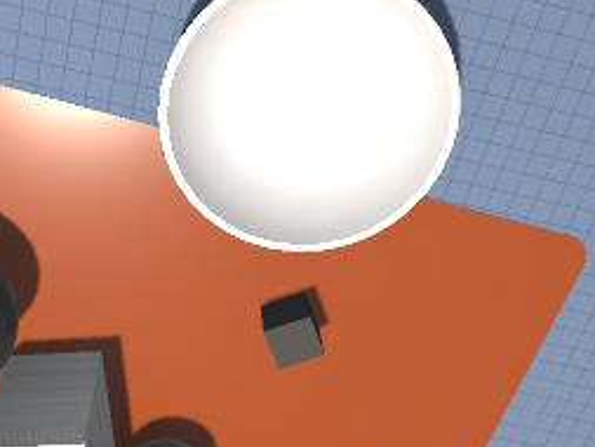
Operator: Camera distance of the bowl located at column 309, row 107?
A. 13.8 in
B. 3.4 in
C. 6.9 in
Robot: A
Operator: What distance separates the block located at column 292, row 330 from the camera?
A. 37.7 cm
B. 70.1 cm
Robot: A
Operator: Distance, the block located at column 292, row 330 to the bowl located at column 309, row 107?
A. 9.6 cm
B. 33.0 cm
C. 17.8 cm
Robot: A
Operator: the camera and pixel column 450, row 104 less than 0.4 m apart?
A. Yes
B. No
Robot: A
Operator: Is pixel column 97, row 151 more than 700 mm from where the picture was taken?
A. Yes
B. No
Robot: B
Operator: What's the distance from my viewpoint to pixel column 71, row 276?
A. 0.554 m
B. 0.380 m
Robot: B
